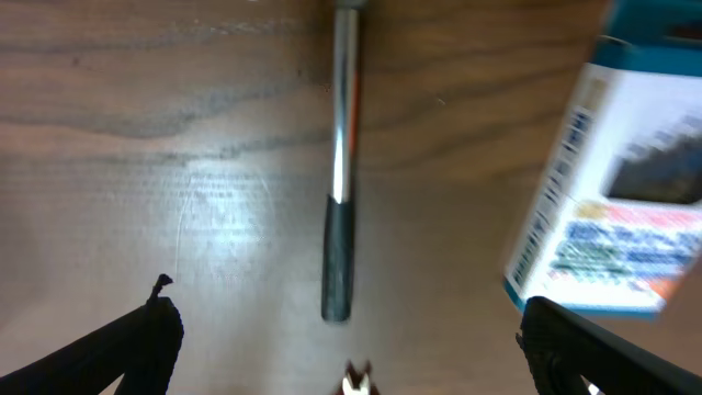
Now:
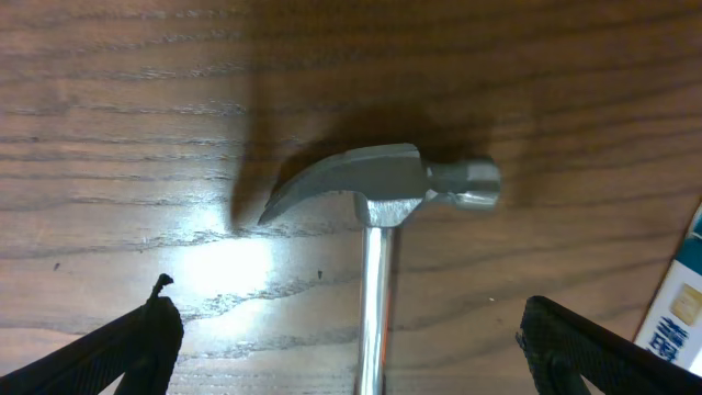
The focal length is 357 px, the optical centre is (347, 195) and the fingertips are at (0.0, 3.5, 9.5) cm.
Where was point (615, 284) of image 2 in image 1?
[539, 89]
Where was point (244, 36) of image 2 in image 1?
out of view
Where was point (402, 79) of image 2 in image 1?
out of view
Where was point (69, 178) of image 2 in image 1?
out of view
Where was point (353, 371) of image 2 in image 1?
[328, 173]
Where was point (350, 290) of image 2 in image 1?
[324, 89]
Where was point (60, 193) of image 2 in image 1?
out of view
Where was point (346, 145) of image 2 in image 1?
out of view
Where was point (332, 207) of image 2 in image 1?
[308, 4]
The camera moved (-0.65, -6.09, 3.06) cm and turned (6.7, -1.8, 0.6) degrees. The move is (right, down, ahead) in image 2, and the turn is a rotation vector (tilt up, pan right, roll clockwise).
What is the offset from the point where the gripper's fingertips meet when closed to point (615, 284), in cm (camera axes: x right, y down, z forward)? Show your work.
Match in image 1: (539, 89)
Lens distortion: small
Without the rotation = (539, 89) rotated by (-6.7, 1.8, -0.6) degrees = (547, 130)
Parallax in y = 130 - 284 = -154 px
Pixels from centre = 130 - 195 = -65 px
Depth = (focal length × move down - pixels from centre × move ahead) / parallax = (357 × (-6.09) - (-65) × 3.06) / (-154) = (-2174.13 - (-198.9)) / (-154) = -1975.23 / (-154) = 12.8 cm
Right of the camera = (x - centre x) × depth / focal length = (615 - 347) × 12.8 / 357 = 9.6 cm
Down from the camera = (y - centre y) × depth / focal length = (284 - 195) × 12.8 / 357 = 3.2 cm
Offset = (right, down, depth) - fingertips = (9.6, 3.2, 12.8) - (0.0, 3.5, 9.5) = (9.6, -0.3, 3.3) cm
Between the fingers? no
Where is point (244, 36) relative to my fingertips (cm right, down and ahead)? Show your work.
Match in image 1: out of view, so can't triangulate
Depth ≈ 9.6 cm
Right of the camera = (x - centre x) × depth / focal length = (244 - 347) × 9.6 / 357 = -2.8 cm
Down from the camera = (y - centre y) × depth / focal length = (36 - 195) × 9.6 / 357 = -4.3 cm
Offset = (right, down, depth) - fingertips = (-2.8, -4.3, 9.6) - (0.0, 3.5, 9.5) = (-2.8, -7.8, 0.1) cm
Between the fingers? no
